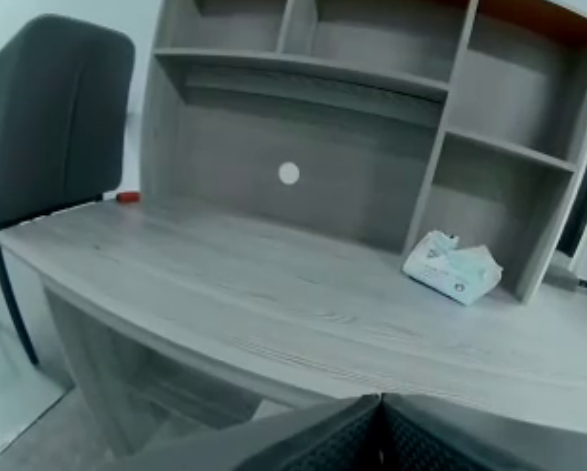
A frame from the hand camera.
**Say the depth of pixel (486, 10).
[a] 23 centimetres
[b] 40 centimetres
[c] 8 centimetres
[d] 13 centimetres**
[b] 40 centimetres

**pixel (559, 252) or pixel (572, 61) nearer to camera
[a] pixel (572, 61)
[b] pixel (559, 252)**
[a] pixel (572, 61)

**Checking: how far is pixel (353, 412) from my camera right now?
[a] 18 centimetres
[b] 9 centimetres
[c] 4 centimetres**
[b] 9 centimetres

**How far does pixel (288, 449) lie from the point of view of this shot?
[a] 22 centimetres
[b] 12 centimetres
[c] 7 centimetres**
[c] 7 centimetres

